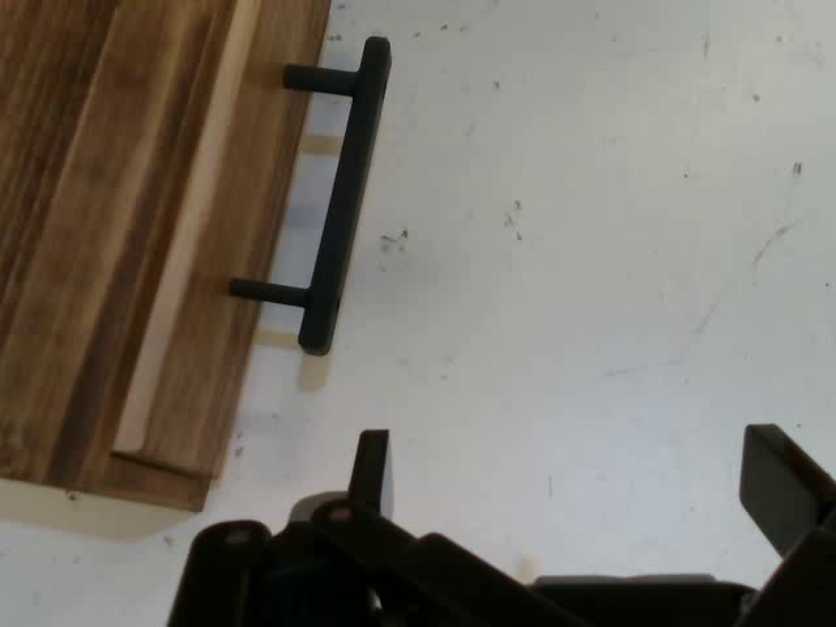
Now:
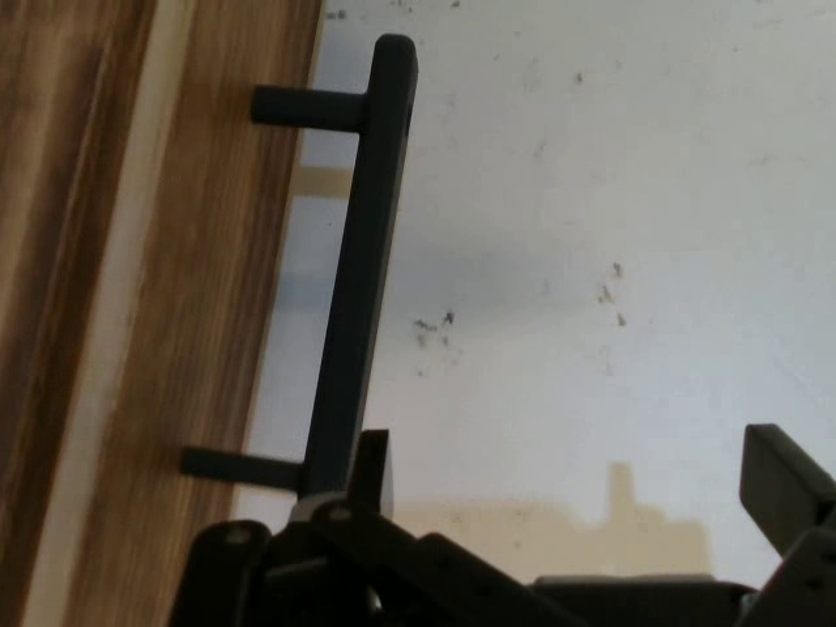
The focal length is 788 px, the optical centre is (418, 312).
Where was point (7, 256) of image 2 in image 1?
[152, 126]
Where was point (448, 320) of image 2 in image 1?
[404, 235]
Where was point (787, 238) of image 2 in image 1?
[626, 189]
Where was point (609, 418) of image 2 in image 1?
[508, 299]
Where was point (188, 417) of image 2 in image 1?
[234, 262]
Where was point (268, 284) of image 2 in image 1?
[281, 205]
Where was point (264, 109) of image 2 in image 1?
[291, 78]
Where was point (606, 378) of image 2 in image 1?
[507, 273]
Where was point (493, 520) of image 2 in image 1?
[428, 363]
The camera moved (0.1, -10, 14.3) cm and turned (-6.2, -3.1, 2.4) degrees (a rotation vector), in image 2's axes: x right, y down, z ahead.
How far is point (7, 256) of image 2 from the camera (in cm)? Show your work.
Same point in image 1: (152, 126)
Lens distortion: small
Corrected for the turn = (152, 126) rotated by (6.2, 3.1, -2.4) degrees = (182, 48)
Shift in y = 48 − 256 = -208 px
Pixels from centre = 48 − 312 = -264 px
Depth = (focal length × move down − pixels from centre × move ahead) / shift = (788 × (-10) − (-264) × 14.3) / (-208) = (-7880 − (-3775.2)) / (-208) = -4104.8 / (-208) = 19.7 cm
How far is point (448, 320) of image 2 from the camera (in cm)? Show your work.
Same point in image 1: (404, 235)
Lens distortion: small
Corrected for the turn = (404, 235) rotated by (6.2, 3.1, -2.4) degrees = (442, 147)
Shift in y = 147 − 320 = -173 px
Pixels from centre = 147 − 312 = -165 px
Depth = (focal length × move down − pixels from centre × move ahead) / shift = (788 × (-10) − (-165) × 14.3) / (-173) = (-7880 − (-2359.5)) / (-173) = -5520.5 / (-173) = 31.9 cm
